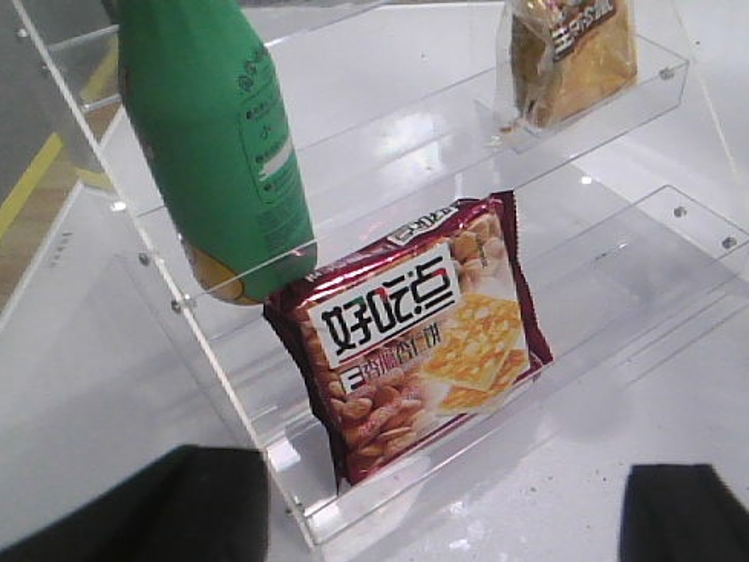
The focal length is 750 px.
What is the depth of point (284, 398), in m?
0.48
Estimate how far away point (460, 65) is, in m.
0.75
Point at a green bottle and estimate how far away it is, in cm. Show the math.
Pixel: (198, 80)
Edges: (149, 160), (289, 128)
Span in the image = √((289 − 149)² + (160 − 128)²) = 144 px
Actual span ≈ 6.2 cm
Depth = focal length × actual span / span in the image = 750 × 6.2 / 144 = 32.3 cm
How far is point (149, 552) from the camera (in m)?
0.09
